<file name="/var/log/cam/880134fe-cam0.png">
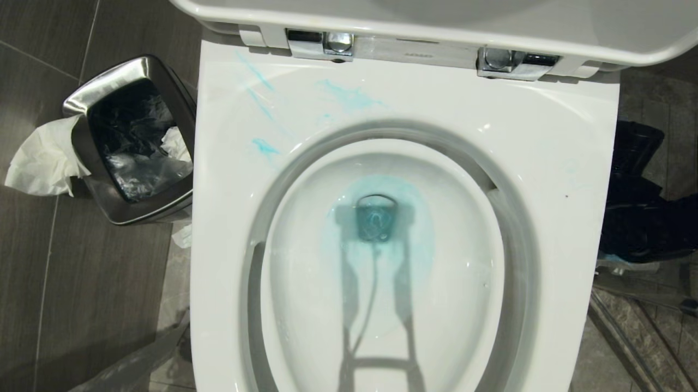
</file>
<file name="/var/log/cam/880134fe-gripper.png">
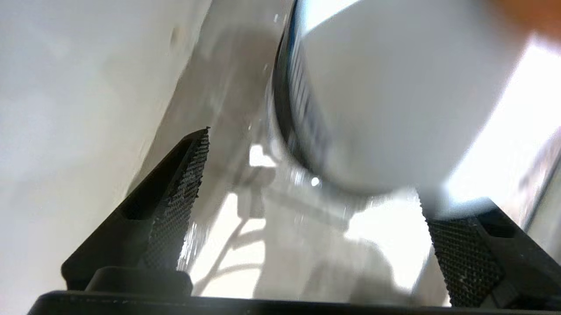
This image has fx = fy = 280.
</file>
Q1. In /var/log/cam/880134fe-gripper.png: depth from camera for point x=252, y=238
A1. About 303 millimetres

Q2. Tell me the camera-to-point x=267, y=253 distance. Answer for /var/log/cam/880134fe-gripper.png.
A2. About 303 millimetres

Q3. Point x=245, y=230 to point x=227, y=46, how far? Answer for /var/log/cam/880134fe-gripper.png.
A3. About 200 millimetres

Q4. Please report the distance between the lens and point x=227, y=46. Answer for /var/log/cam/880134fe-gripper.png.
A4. About 304 millimetres

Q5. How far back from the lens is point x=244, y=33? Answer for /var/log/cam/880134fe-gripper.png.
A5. About 307 millimetres

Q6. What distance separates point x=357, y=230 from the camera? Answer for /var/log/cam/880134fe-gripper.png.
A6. About 314 millimetres

